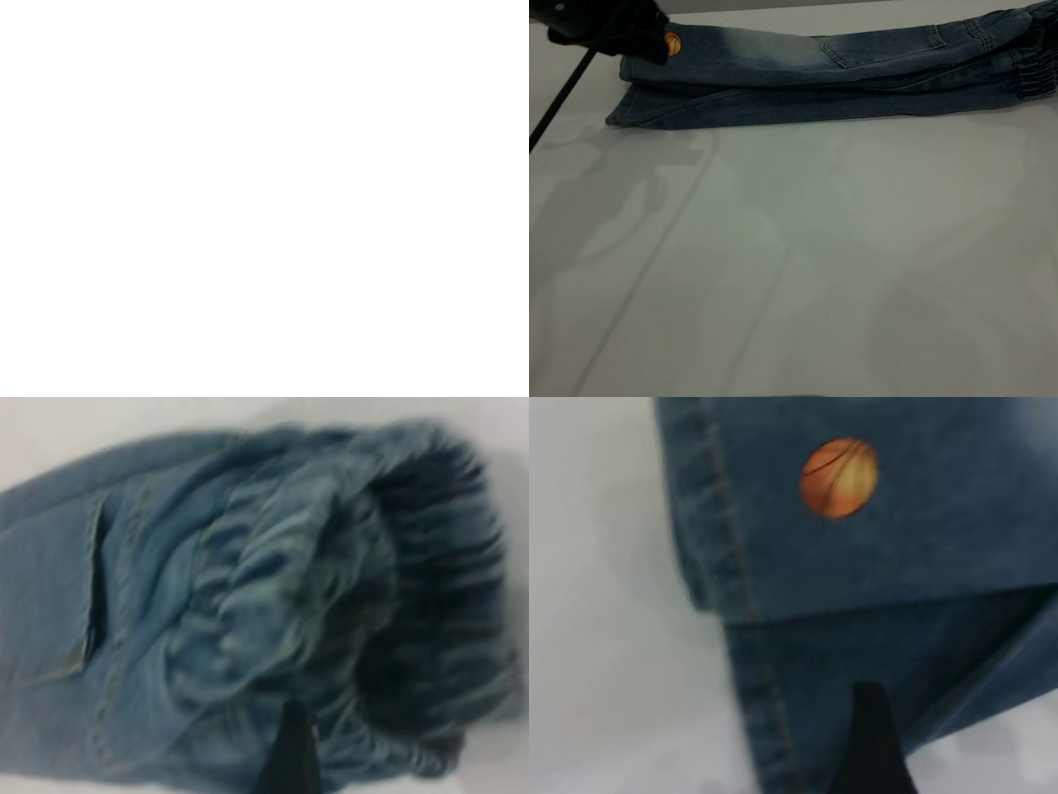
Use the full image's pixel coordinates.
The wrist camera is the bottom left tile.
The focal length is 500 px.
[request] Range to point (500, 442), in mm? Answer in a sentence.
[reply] The estimated depth of point (500, 442) from the camera is 148 mm.
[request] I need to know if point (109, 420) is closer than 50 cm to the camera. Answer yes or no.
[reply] Yes.
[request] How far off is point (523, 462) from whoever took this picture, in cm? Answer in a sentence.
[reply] The camera is separated from point (523, 462) by 14.4 cm.
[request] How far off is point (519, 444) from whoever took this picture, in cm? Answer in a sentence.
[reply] Seen from the camera, point (519, 444) lies at a depth of 14.5 cm.
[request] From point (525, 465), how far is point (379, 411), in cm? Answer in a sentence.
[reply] Point (525, 465) and point (379, 411) sit about 5.1 cm from each other.
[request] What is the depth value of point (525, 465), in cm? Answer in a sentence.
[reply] The z-distance from the camera to point (525, 465) is 14.4 cm.
